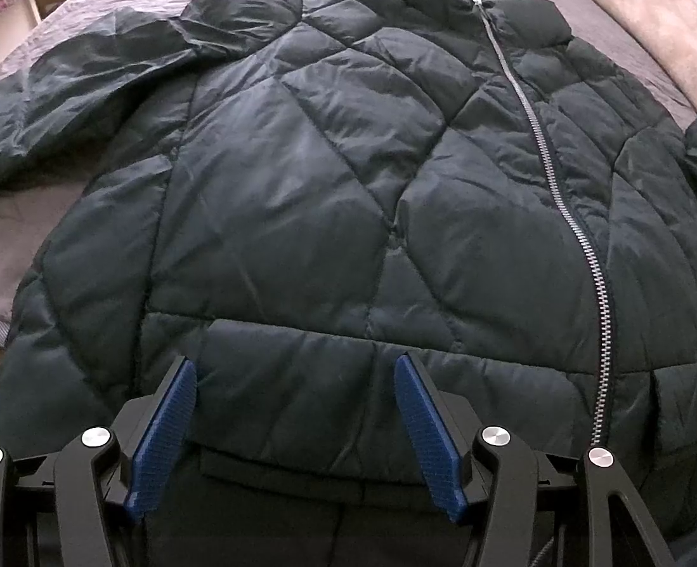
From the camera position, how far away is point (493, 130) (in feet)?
0.731

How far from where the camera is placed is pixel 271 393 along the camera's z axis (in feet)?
0.397

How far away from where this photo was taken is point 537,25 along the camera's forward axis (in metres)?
0.325

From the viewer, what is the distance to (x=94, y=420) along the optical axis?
109mm

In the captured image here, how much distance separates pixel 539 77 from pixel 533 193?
0.179 meters

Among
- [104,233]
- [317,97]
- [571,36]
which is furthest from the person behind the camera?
[571,36]

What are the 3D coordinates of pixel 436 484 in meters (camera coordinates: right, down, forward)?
(0.022, 0.046, 0.079)

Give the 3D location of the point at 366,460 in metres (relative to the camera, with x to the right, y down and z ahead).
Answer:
(0.007, 0.059, 0.119)

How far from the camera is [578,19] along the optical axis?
0.484 m

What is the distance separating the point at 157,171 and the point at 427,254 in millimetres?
123

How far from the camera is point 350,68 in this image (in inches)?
8.40

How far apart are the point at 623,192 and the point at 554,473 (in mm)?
236

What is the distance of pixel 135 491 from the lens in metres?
0.059

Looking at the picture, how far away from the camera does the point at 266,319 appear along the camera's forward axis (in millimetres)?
131

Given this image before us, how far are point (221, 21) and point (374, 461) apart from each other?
289 mm

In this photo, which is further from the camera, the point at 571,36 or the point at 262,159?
the point at 571,36

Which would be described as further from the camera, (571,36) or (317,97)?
(571,36)

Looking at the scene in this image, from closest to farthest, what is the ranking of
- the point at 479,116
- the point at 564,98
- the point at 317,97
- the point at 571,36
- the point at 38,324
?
the point at 38,324 < the point at 317,97 < the point at 479,116 < the point at 564,98 < the point at 571,36

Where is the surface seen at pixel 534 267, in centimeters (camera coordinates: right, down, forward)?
(8.9, -0.7, 16.9)

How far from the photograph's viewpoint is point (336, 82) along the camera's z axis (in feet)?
0.660

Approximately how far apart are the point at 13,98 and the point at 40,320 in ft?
0.724

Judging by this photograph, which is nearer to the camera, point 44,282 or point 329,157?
point 44,282

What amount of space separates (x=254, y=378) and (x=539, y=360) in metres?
0.114
